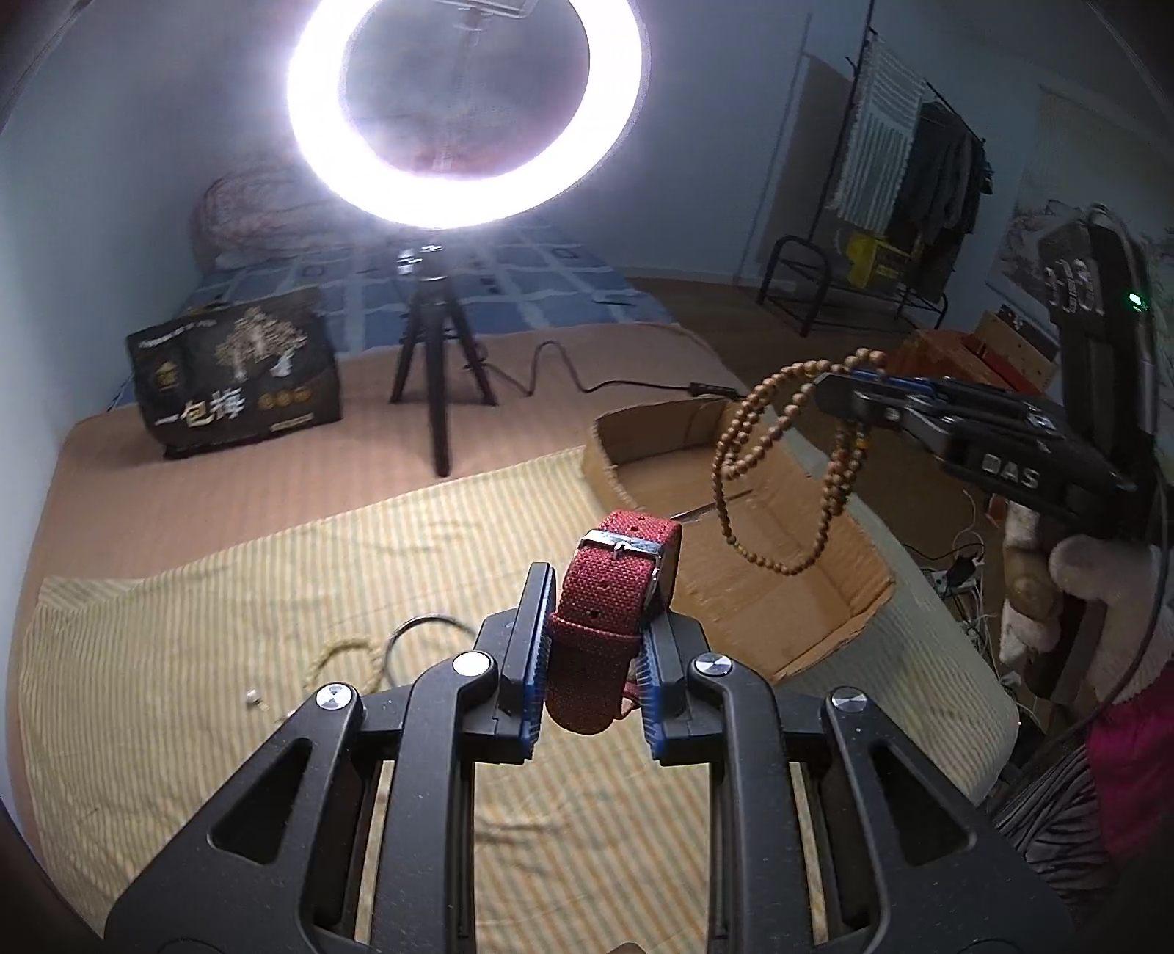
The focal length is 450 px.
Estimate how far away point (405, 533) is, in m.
0.34
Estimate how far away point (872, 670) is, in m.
0.30
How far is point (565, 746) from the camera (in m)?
0.24
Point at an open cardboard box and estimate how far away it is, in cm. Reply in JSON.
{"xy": [844, 588], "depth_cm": 34.6}
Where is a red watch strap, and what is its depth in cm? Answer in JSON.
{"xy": [610, 617], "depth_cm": 9.6}
